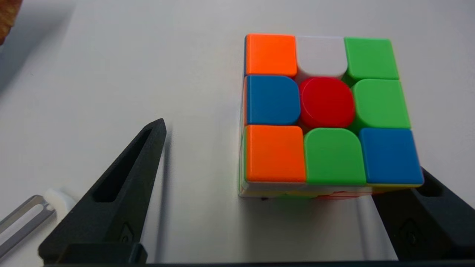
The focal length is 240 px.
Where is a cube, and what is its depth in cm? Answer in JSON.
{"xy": [378, 95], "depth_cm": 8.3}
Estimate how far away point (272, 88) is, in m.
0.082
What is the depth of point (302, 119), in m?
0.082
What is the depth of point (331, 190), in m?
0.082
